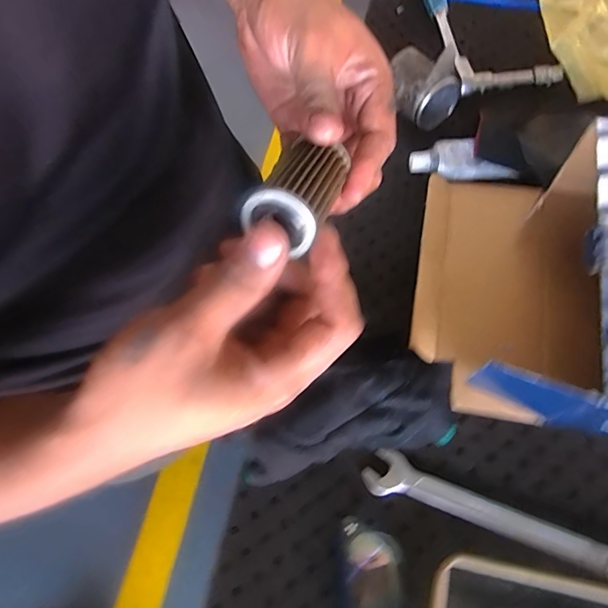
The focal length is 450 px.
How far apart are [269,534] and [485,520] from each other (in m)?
0.14

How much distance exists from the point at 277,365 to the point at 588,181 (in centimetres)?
29.3

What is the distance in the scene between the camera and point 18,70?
7.54 inches

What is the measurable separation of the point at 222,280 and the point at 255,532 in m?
0.20

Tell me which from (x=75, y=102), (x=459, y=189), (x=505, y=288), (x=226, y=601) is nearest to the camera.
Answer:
(x=75, y=102)

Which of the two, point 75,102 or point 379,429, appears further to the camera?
point 379,429

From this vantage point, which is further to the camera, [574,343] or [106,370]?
[574,343]

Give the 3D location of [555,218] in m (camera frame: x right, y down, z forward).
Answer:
(0.208, -0.071, 0.356)

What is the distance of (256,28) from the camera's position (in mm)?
255

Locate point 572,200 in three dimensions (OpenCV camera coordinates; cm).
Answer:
(22.1, -8.5, 35.3)

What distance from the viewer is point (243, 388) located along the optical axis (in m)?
0.19

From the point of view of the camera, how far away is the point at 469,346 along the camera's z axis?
1.049 ft

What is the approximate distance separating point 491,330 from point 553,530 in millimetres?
134

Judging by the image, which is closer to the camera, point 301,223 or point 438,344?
point 301,223

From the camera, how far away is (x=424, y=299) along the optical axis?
0.34m

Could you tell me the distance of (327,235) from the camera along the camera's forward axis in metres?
0.20

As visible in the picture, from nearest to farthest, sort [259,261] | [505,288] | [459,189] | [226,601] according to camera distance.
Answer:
[259,261] < [226,601] < [505,288] < [459,189]

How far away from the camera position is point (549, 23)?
42.0cm

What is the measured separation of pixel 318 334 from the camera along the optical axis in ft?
0.64

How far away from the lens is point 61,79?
21.2 cm

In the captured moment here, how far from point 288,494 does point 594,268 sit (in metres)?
0.25

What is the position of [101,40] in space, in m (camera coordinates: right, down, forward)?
(-0.098, -0.127, 0.219)

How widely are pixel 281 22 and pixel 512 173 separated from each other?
0.23 m
